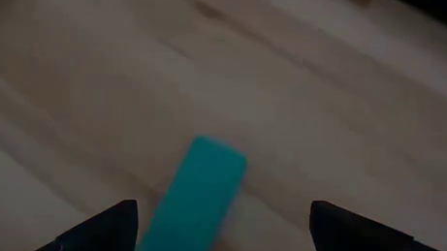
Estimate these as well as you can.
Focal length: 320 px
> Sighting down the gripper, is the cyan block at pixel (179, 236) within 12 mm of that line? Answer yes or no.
no
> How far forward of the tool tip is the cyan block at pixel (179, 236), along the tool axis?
The cyan block at pixel (179, 236) is 0.4 in ahead.
